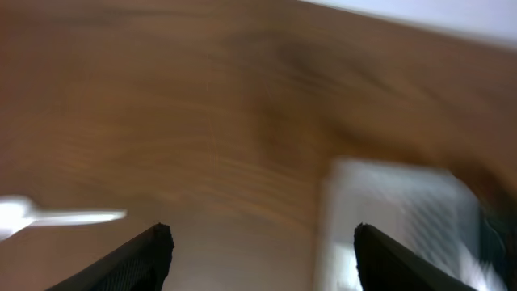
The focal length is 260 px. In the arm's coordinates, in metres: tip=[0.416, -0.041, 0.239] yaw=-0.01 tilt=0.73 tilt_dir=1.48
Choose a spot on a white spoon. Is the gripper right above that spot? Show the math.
White spoon: pixel (20, 215)
Going straight down, the gripper lands at: (245, 225)
Offset right in the image ≈ -0.275 m
Offset up in the image ≈ 0.009 m
Image right, in the arm's axes = (cos(yaw), sin(yaw)) = (cos(-0.01), sin(-0.01)) = (1.000, -0.010)
Image up, in the arm's axes = (-sin(yaw), cos(yaw)) = (0.010, 1.000)
Move = offset right × image right + offset up × image up = -0.275 × (1.000, -0.010) + 0.009 × (0.010, 1.000) = (-0.275, 0.012) m
Target = tip + move = (0.416, -0.041) + (-0.275, 0.012) = (0.141, -0.029) m
Length of the move = √((-0.275)² + 0.012²) = 0.275 m
Lined up (within 0.02 m)? 0.275 ≥ 0.02, so no
